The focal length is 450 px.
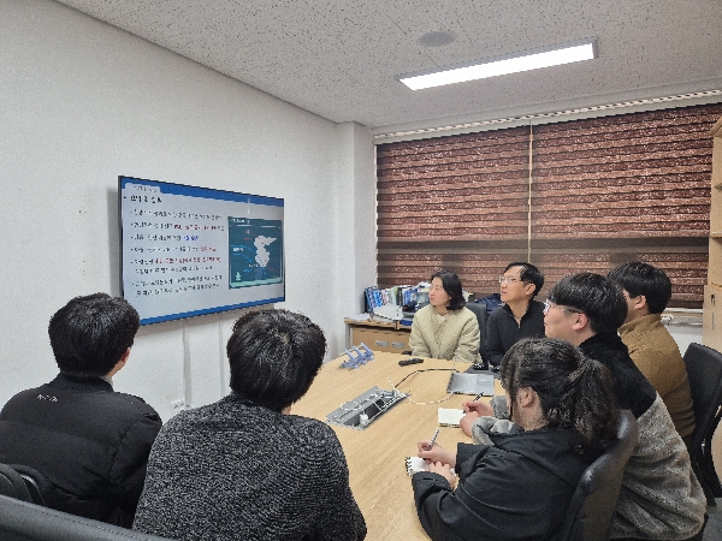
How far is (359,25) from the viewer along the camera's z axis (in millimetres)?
2367

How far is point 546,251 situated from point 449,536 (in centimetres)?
335

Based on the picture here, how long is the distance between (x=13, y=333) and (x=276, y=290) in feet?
5.73

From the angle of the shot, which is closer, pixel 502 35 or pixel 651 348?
pixel 651 348

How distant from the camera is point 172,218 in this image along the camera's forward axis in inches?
104

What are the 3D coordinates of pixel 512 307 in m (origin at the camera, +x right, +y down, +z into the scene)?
(0.98, 0.24, 2.91)

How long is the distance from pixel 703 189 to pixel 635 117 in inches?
29.9

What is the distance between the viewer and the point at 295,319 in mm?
1120

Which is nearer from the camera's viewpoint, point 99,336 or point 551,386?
point 551,386

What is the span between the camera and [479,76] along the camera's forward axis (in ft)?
10.2

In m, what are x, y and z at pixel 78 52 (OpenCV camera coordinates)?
(-1.42, -1.10, 2.25)

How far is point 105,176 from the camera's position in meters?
2.39

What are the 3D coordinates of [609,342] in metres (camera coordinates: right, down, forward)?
(0.83, 0.24, 1.48)

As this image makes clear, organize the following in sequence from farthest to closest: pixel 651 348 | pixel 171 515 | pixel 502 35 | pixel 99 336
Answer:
pixel 502 35 > pixel 651 348 > pixel 99 336 > pixel 171 515

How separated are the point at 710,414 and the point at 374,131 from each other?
12.0 ft

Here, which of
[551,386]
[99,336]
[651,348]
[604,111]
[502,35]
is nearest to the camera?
[551,386]

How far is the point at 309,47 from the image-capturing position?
8.59ft

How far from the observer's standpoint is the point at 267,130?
11.4 ft

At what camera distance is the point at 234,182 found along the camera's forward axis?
3191mm

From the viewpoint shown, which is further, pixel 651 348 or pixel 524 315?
pixel 524 315

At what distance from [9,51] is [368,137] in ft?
10.0

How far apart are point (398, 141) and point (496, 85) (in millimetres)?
1345

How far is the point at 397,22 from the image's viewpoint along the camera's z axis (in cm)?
233
